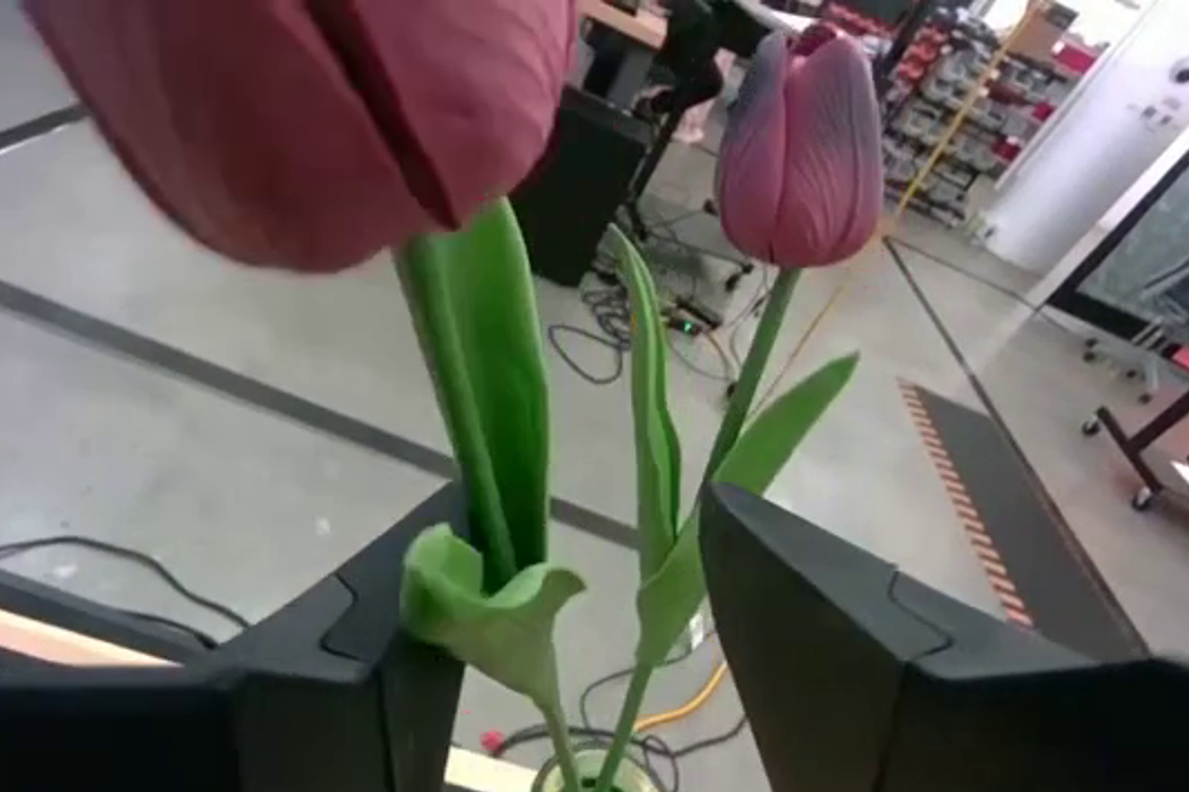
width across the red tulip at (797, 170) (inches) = 1.0
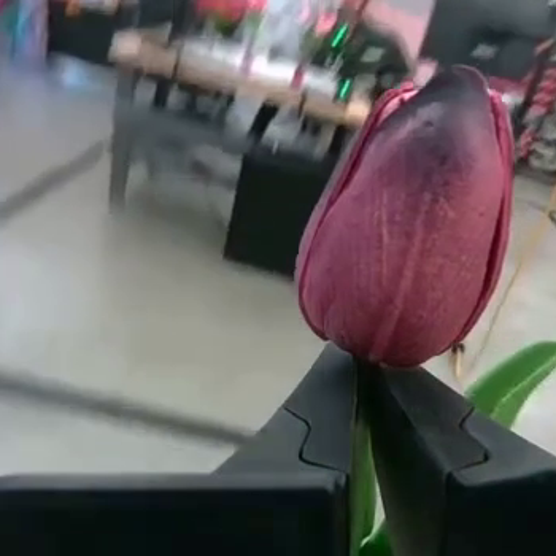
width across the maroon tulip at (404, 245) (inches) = 1.3
